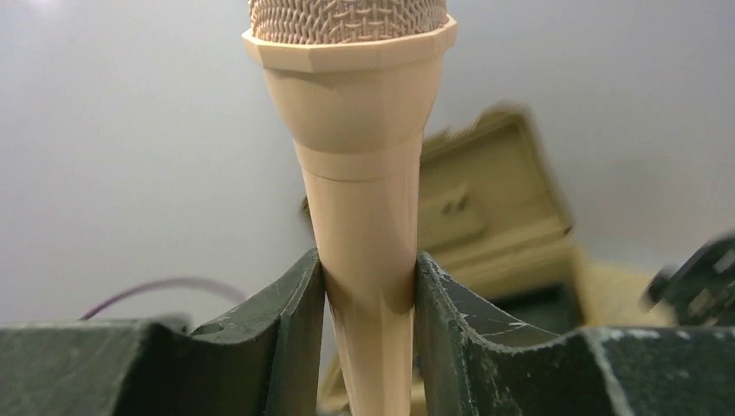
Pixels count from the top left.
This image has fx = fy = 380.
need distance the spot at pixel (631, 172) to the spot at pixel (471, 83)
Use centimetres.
32.7

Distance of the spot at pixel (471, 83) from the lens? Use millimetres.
750

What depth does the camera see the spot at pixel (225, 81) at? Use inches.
27.9

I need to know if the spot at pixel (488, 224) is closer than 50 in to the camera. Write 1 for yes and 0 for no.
1

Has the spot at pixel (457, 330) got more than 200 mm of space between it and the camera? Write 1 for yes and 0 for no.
0

